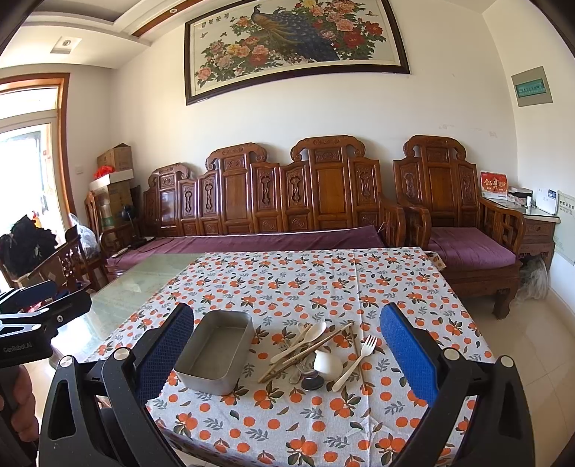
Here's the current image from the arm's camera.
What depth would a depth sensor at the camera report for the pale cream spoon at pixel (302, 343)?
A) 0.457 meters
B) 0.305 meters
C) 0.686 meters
A)
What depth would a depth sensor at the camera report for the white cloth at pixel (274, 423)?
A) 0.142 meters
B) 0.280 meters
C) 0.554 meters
B)
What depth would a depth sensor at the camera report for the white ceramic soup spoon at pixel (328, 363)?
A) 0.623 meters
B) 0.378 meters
B)
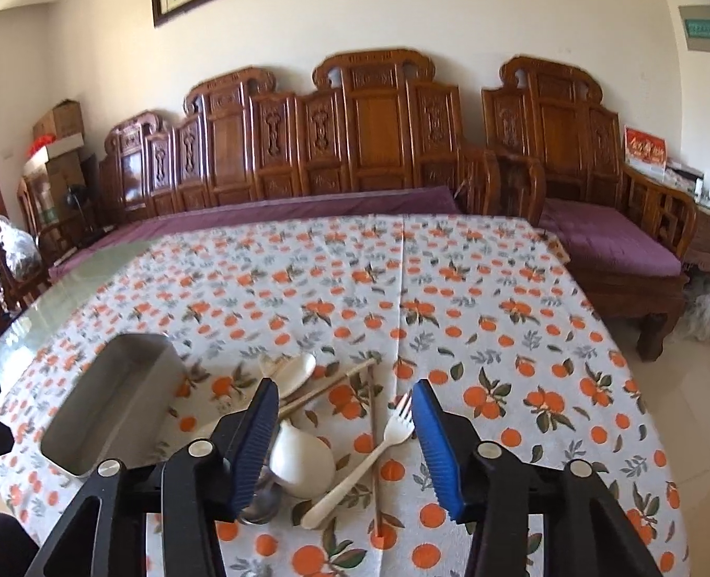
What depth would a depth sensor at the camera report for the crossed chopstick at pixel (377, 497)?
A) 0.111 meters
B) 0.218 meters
B)
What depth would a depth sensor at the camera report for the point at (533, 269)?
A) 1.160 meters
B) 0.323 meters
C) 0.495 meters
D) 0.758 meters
C)
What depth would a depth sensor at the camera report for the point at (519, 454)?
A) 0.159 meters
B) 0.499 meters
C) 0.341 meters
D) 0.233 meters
D)
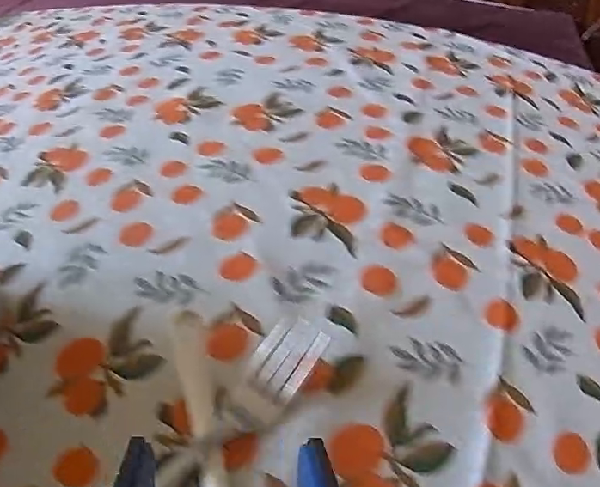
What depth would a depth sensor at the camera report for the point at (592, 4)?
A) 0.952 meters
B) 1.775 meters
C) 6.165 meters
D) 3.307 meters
A)
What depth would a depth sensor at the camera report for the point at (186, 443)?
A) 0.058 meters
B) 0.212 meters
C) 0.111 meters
B)
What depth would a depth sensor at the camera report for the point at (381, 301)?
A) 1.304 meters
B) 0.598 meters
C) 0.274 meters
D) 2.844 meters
C)
